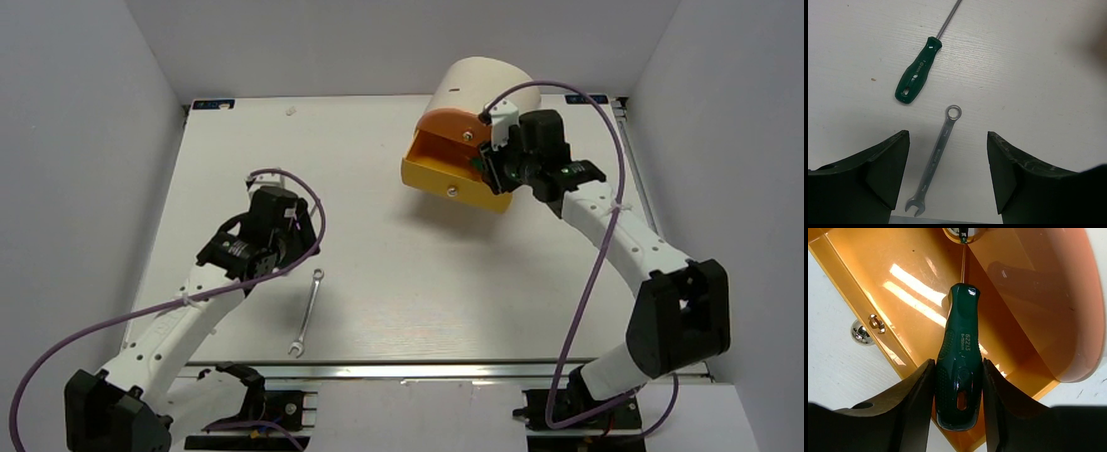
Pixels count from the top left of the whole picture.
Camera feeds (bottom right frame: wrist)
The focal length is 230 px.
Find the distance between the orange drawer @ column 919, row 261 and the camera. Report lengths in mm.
About 215 mm

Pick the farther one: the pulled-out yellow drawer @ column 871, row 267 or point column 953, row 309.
The pulled-out yellow drawer @ column 871, row 267

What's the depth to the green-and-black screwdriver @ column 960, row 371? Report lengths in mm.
About 132 mm

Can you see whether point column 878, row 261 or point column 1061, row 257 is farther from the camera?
Point column 878, row 261

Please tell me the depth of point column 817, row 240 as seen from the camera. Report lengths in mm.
About 192 mm

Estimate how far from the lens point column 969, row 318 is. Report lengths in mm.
About 145 mm

